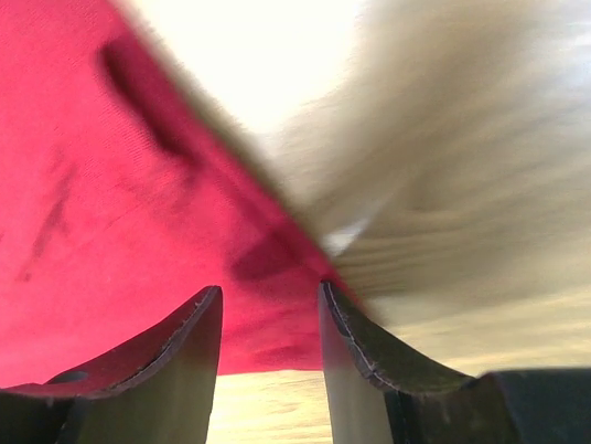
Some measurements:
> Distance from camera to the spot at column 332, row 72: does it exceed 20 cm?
no
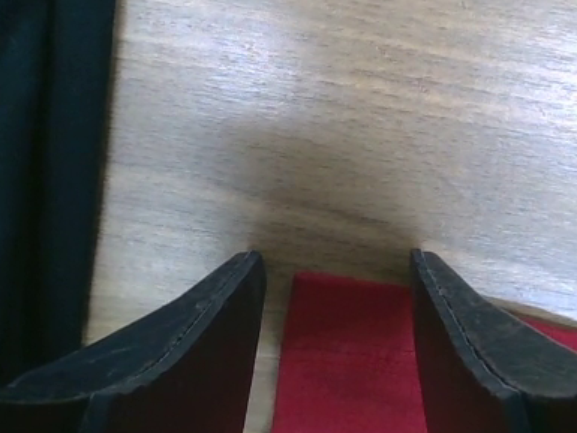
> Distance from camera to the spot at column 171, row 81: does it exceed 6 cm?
yes
